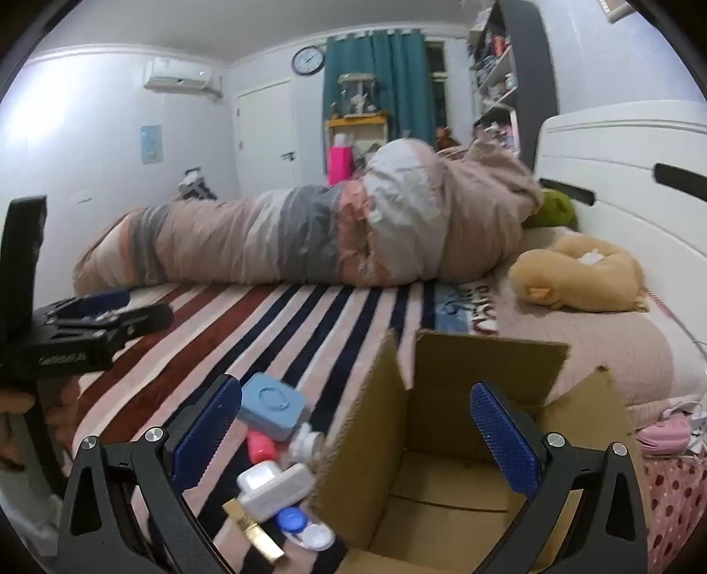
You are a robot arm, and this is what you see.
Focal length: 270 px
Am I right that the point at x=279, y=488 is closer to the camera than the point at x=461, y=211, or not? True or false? true
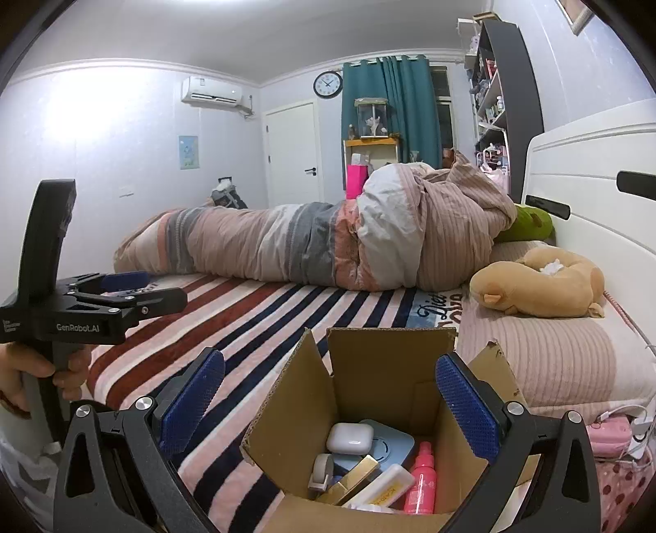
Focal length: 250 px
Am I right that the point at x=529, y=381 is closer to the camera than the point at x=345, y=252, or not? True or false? true
